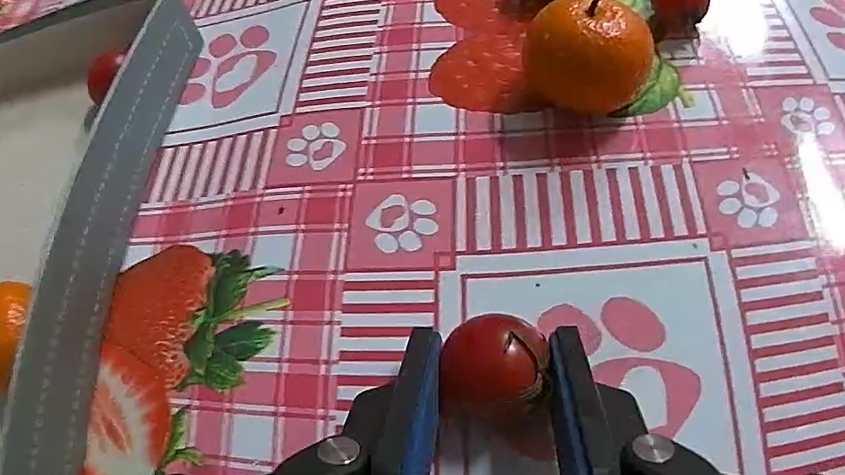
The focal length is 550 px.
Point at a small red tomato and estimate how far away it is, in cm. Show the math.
Location: (493, 357)
Opposite edges: (484, 414), (502, 314)
Apparent size = √((502 - 484)² + (414 - 314)²) = 102 px
True size ≈ 2.1 cm
Distance = focal length × true size / apparent size = 550 × 2.1 / 102 = 11.3 cm
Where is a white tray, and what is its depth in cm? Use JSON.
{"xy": [18, 138], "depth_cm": 18.5}
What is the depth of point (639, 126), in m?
0.161
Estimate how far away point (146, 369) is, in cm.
13.3
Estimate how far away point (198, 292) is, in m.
0.144
